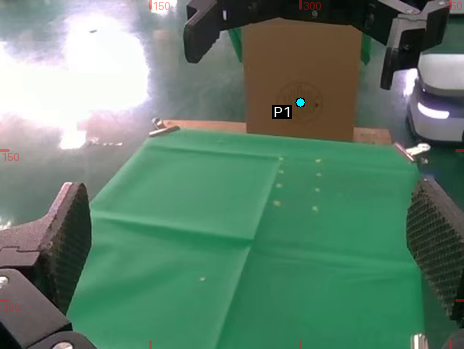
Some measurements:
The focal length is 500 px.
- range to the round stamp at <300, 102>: 5 feet
